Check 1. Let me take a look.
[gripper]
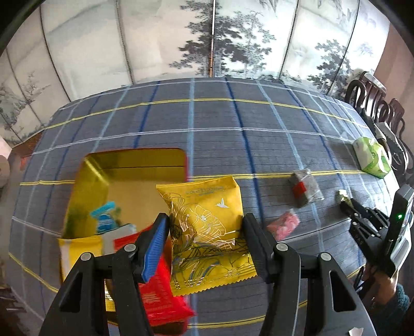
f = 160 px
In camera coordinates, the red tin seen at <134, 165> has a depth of 24.0 cm.
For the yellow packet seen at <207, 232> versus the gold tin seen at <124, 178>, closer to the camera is the yellow packet.
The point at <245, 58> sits 73.0 cm from the camera.
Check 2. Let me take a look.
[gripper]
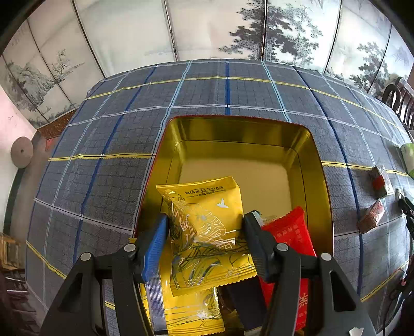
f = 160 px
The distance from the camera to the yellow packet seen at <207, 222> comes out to 10.1 cm.
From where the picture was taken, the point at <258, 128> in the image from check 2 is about 18.2 cm away.
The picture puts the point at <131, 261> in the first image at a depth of 6.4 cm.
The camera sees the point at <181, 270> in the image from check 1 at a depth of 8.6 cm.
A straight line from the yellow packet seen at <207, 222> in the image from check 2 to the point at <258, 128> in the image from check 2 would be 13.6 cm long.
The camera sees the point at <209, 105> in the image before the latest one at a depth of 34.7 cm.
